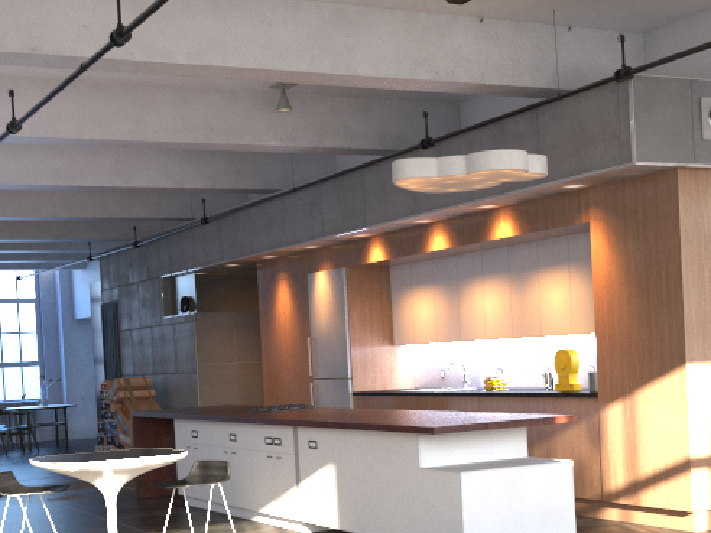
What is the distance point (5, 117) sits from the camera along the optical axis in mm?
11164

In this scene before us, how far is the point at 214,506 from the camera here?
40.7 feet

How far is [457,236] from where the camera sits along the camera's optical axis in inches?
482

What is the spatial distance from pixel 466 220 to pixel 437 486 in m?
4.13

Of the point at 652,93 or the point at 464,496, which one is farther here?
the point at 652,93

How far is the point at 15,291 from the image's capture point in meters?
27.0

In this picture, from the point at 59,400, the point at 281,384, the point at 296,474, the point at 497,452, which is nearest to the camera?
the point at 497,452

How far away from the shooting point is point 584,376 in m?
11.7

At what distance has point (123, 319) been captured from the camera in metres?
20.3

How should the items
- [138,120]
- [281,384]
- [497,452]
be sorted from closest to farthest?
[497,452]
[138,120]
[281,384]

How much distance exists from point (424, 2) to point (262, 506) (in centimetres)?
456

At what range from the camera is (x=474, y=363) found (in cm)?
1343

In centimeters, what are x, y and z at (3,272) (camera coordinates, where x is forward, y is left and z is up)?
(2697, 728, -15)

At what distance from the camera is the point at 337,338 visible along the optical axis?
47.4 ft

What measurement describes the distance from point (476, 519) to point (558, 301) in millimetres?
3883

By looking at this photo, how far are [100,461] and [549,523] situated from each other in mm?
3140

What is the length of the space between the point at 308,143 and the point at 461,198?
192 cm

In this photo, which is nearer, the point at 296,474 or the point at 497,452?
the point at 497,452

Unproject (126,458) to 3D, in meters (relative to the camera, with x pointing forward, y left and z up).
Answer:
(7.12, 1.28, -1.07)

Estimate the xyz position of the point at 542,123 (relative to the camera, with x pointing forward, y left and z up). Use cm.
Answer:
(1013, -147, 111)

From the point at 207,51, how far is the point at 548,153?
9.26 feet

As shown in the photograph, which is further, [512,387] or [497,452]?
[512,387]

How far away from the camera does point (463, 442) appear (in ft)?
29.0
